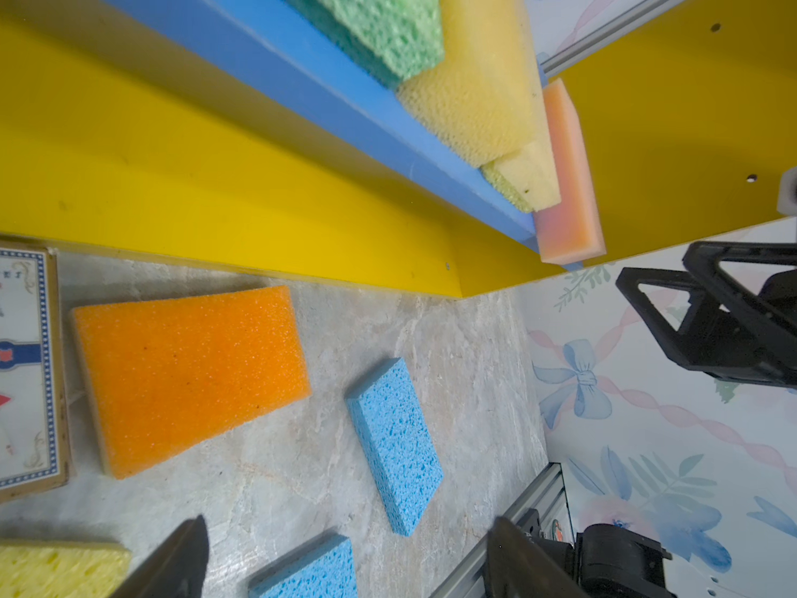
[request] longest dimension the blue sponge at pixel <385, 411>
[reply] I make the blue sponge at pixel <385, 411> about 12.7 cm.
